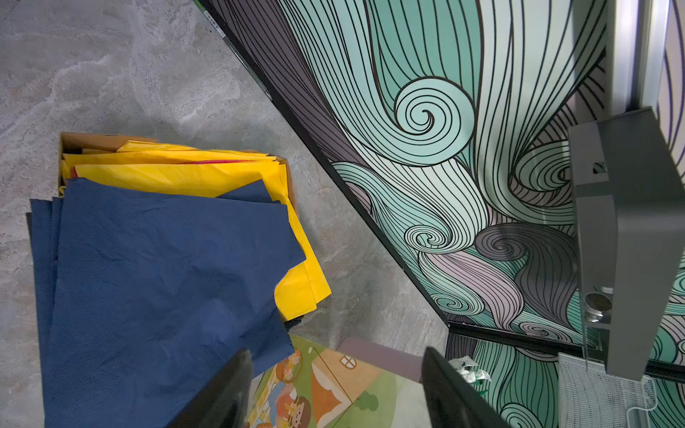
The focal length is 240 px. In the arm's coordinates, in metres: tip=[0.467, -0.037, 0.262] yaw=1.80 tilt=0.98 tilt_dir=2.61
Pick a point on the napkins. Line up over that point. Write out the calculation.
Napkins: at (167, 277)
Spot straight below the gripper: (189, 306)
Gap right in the image ≈ -0.019 m
Gap up in the image ≈ 0.025 m
Image right, in the arm's axes = (cos(yaw), sin(yaw)) = (cos(1.80), sin(1.80)) = (-0.227, 0.974)
Image up, in the arm's axes = (-sin(yaw), cos(yaw)) = (-0.974, -0.227)
Move = gap right × image right + gap up × image up = -0.019 × (-0.227, 0.974) + 0.025 × (-0.974, -0.227) = (-0.020, -0.024) m
Goal = tip + move = (0.467, -0.037) + (-0.020, -0.024) = (0.447, -0.061) m
Distance to move = √((-0.020)² + (-0.024)²) = 0.031 m
Already lined up (within 0.02 m)? 0.031 ≥ 0.02, so no
